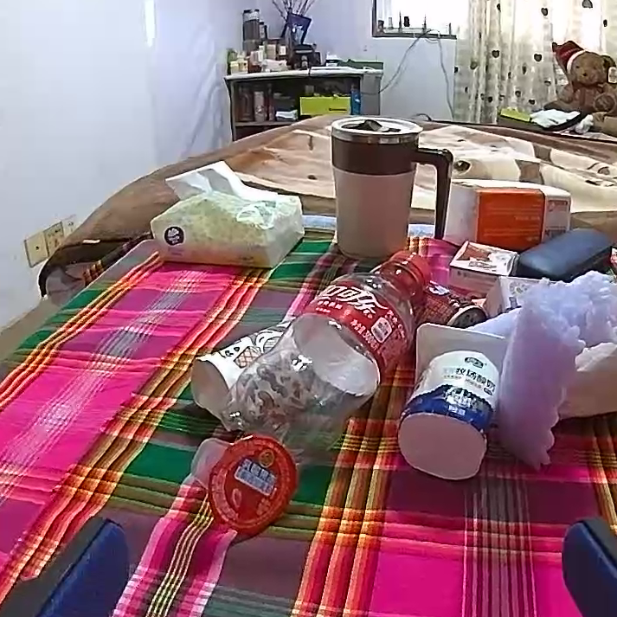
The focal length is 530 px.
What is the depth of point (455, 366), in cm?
26.5
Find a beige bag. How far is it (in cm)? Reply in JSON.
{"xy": [614, 372], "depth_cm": 27.1}
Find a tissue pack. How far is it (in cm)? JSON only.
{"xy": [228, 229], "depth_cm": 48.8}
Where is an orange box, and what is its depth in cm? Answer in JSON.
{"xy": [515, 216], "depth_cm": 51.2}
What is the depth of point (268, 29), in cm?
248.6
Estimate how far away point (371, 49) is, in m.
2.50
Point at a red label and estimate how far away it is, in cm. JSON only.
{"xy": [363, 319], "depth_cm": 27.7}
